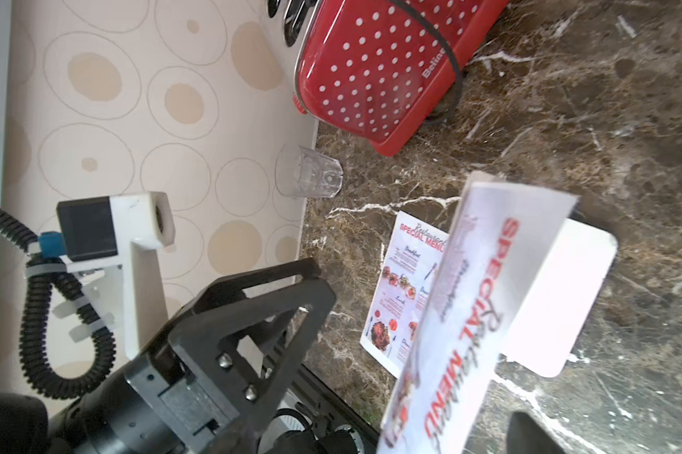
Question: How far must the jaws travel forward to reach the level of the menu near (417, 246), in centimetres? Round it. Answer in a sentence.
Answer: The gripper's remaining advance to be level with the menu near (417, 246) is 35 cm.

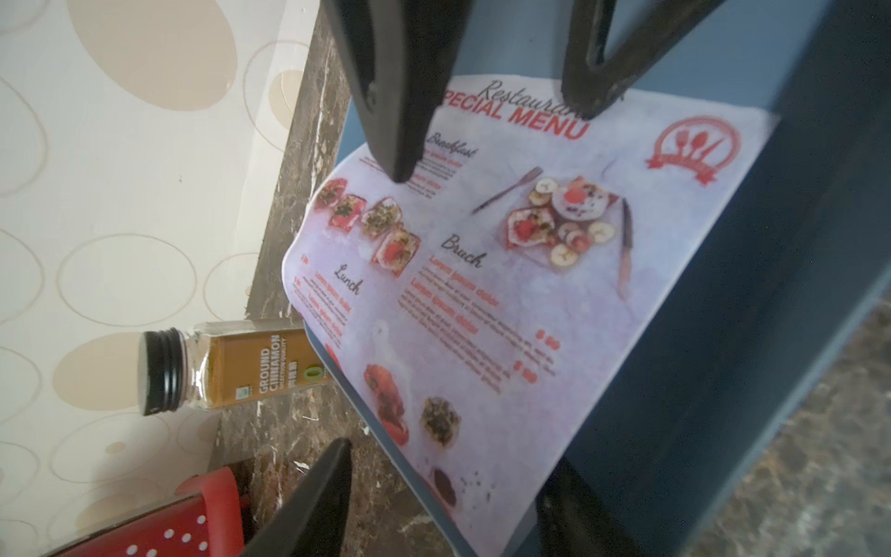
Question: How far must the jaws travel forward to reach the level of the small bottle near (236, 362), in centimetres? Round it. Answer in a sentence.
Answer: The gripper's remaining advance to be level with the small bottle near (236, 362) is 8 cm.

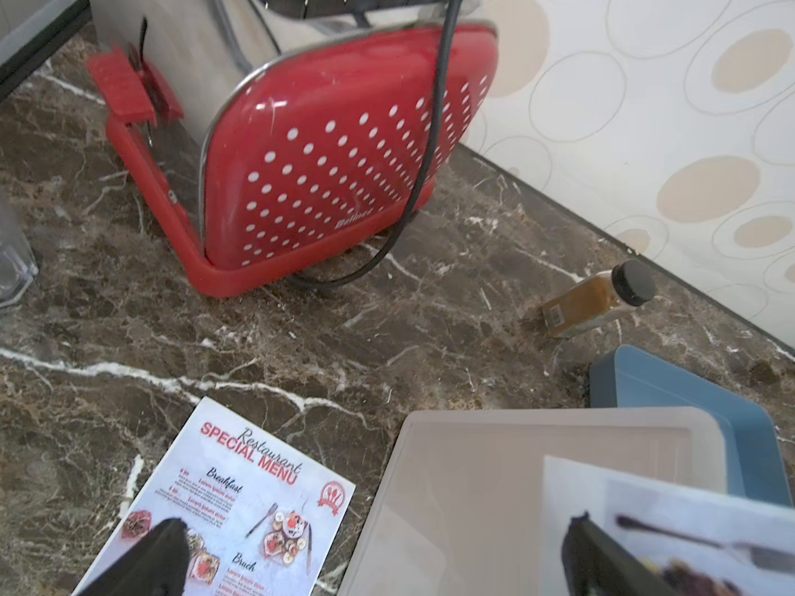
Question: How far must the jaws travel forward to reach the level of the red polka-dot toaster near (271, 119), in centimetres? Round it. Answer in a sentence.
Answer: The gripper's remaining advance to be level with the red polka-dot toaster near (271, 119) is 15 cm.

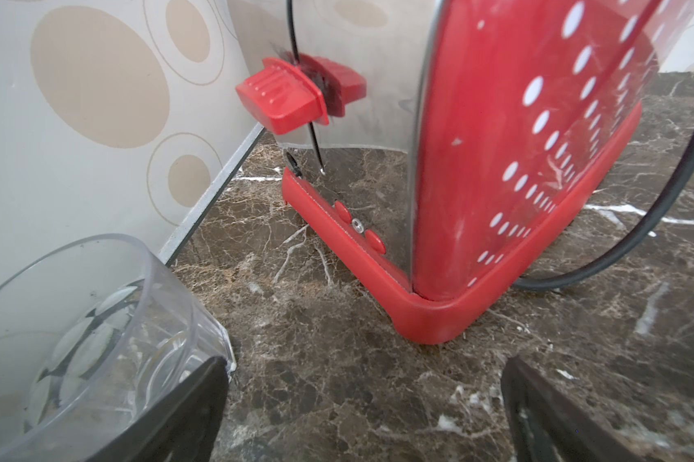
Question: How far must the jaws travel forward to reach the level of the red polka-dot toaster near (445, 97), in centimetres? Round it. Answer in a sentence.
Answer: The gripper's remaining advance to be level with the red polka-dot toaster near (445, 97) is 1 cm.

